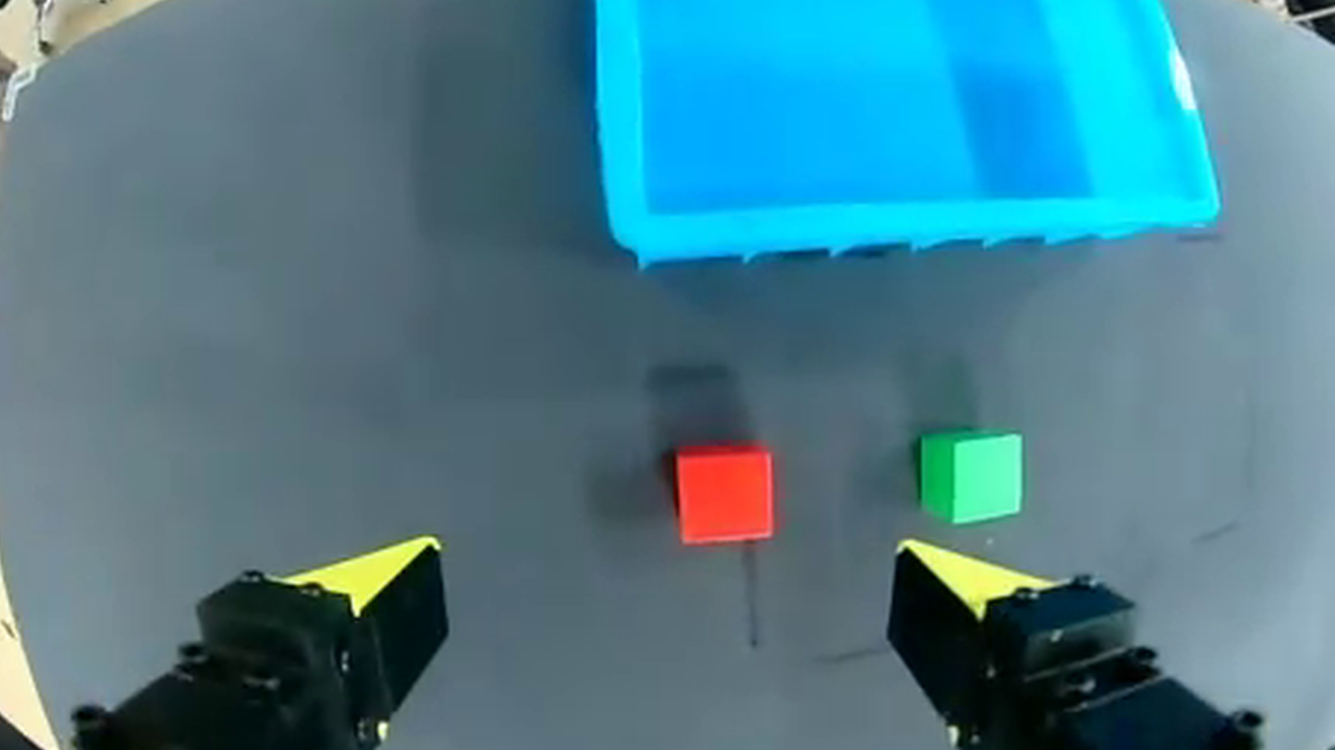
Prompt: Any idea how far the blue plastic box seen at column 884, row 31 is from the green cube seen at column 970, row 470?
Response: Going straight from the blue plastic box seen at column 884, row 31 to the green cube seen at column 970, row 470 covers 18.2cm.

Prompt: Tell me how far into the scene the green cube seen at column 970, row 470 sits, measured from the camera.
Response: In this image, the depth of the green cube seen at column 970, row 470 is roughly 19.5cm.

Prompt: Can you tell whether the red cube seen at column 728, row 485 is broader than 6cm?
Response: No

